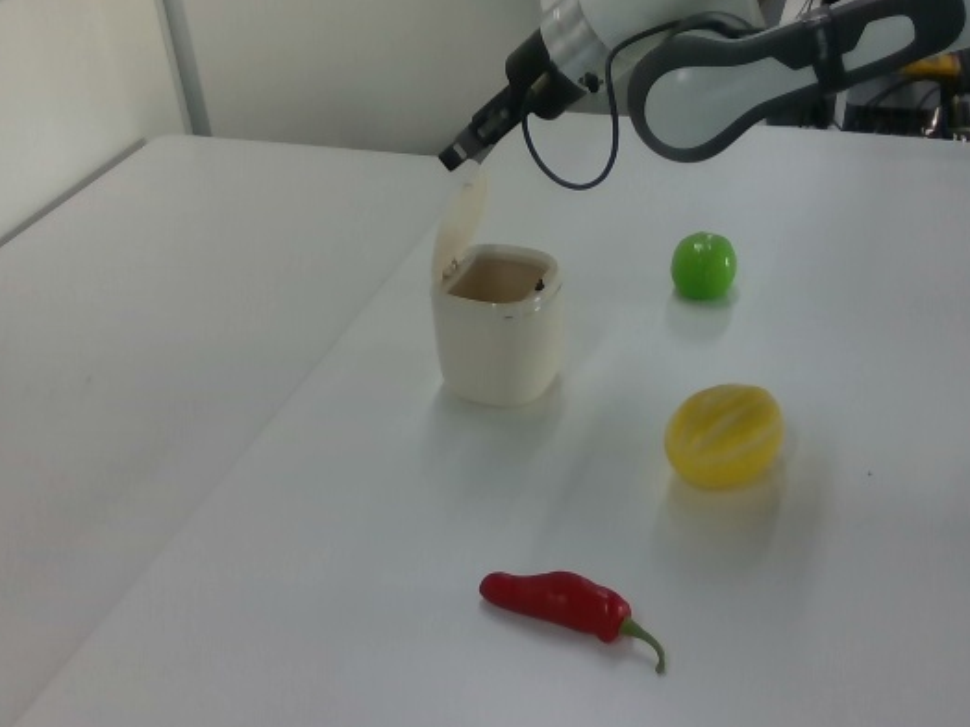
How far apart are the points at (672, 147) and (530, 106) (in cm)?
18.2
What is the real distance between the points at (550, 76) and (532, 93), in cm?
2.2
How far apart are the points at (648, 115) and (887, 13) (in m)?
0.191
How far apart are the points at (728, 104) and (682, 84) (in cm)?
4.0
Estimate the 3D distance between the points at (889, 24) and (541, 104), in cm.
32.5
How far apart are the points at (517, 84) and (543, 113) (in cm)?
3.7
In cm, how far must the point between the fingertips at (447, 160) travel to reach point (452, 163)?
1.9
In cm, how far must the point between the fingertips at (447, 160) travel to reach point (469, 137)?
8.5
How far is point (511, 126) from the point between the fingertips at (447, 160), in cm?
9.8
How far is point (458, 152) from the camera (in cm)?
114.3
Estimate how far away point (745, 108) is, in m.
0.897
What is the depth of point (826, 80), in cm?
87.2
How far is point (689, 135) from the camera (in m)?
0.915
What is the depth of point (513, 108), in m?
1.064
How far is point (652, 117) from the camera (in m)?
0.919
